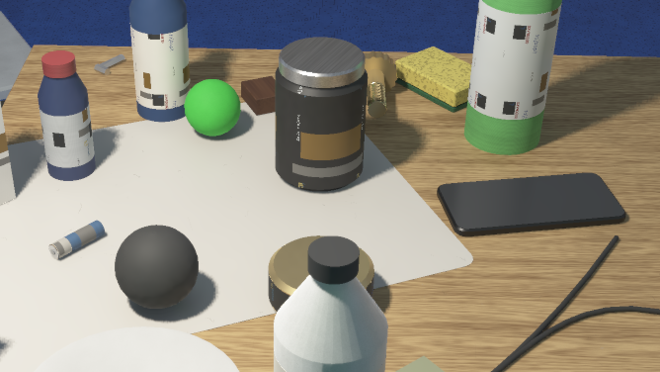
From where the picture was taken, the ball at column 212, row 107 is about 1056 mm away.
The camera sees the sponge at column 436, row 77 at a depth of 1157 mm.
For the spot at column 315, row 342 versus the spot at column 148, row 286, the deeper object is the spot at column 148, row 286.
